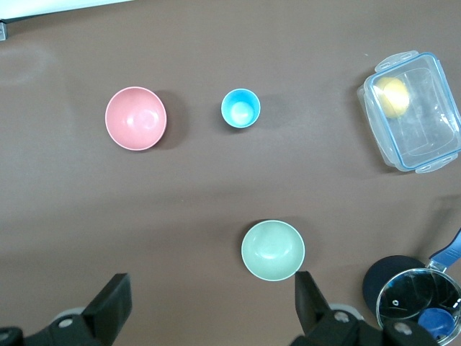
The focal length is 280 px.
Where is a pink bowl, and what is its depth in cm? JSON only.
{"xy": [135, 117], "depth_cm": 62.8}
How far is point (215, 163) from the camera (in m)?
0.638
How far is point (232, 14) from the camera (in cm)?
60.6
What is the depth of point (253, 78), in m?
0.615
